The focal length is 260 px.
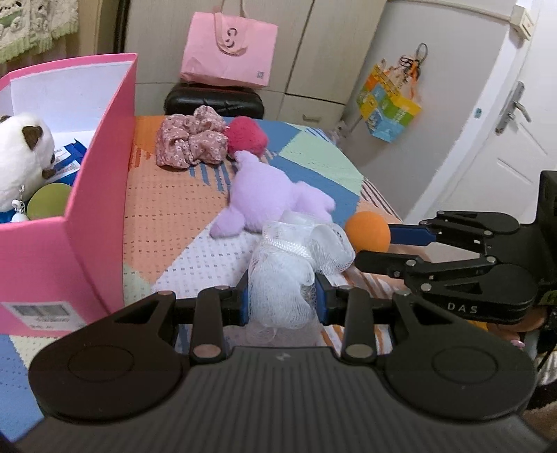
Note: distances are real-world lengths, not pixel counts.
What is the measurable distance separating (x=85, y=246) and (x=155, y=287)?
92mm

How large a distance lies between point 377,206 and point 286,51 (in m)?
0.885

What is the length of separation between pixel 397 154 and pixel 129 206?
0.929 m

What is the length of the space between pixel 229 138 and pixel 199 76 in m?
0.640

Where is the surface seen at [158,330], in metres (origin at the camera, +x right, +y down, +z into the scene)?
(-0.035, 0.033, 0.064)

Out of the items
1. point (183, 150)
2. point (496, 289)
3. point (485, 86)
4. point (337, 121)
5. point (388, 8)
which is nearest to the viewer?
point (496, 289)

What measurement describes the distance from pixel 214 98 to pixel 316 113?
572 mm

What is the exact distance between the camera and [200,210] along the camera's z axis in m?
0.234

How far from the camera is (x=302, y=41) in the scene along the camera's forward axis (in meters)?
0.893

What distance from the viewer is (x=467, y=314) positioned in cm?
11.4

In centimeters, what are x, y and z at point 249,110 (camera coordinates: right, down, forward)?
(-10.9, -35.7, 83.8)

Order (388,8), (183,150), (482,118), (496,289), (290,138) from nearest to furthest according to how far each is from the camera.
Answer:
(496,289) < (183,150) < (290,138) < (482,118) < (388,8)

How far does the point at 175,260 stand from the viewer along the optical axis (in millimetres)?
188

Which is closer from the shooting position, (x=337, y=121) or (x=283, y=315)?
(x=283, y=315)

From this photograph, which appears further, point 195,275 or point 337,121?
point 337,121

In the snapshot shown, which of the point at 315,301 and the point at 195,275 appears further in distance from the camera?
the point at 195,275

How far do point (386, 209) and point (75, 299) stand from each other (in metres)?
0.340

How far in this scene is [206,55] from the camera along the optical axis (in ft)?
2.386

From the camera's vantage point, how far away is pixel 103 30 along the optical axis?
0.673 m

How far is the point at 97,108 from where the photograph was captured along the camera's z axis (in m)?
0.252

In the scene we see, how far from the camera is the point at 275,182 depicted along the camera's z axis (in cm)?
22.3

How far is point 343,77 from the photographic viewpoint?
1.075m

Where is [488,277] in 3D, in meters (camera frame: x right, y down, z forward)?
(0.132, 0.040, 0.122)
